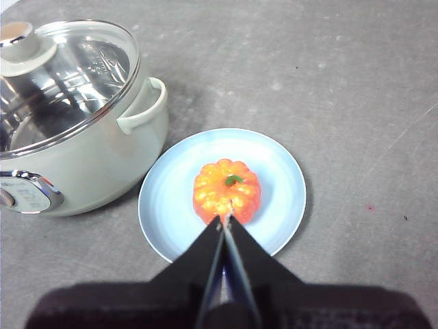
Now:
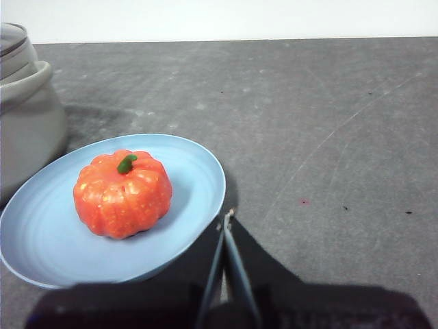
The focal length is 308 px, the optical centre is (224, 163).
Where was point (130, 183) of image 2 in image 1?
[236, 197]
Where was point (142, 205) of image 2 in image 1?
[244, 213]
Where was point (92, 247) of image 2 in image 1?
hidden
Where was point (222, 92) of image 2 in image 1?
[297, 67]
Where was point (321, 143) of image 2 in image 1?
[392, 144]
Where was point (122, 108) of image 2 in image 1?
[204, 84]
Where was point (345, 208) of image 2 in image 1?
[405, 217]
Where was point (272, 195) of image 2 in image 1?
[342, 198]
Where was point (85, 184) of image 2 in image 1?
[203, 194]
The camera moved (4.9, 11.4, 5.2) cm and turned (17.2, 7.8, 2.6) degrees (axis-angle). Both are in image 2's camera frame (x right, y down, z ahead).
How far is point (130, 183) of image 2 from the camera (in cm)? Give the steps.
Same point in image 1: (236, 197)
Lens distortion: small
With the camera's turn undone = (236, 197) rotated by (-17.2, -7.8, -2.6) degrees = (197, 298)
Shift in y = 298 - 183 = 115 px
Pixels from centre = 298 - 163 = 135 px
Depth = (focal length * move down - pixels from centre * move ahead) / shift = (308 * 11.4 - 135 * 5.2) / 115 = (3511.2 - 702) / 115 = 2809.2 / 115 = 24.4 cm
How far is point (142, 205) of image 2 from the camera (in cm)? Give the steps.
Same point in image 1: (244, 213)
Lens distortion: small
With the camera's turn undone = (244, 213) rotated by (-17.2, -7.8, -2.6) degrees = (206, 316)
Shift in y = 316 - 205 = 111 px
Pixels from centre = 316 - 163 = 153 px
Depth = (focal length * move down - pixels from centre * move ahead) / shift = (308 * 11.4 - 153 * 5.2) / 111 = (3511.2 - 795.6) / 111 = 2715.6 / 111 = 24.5 cm
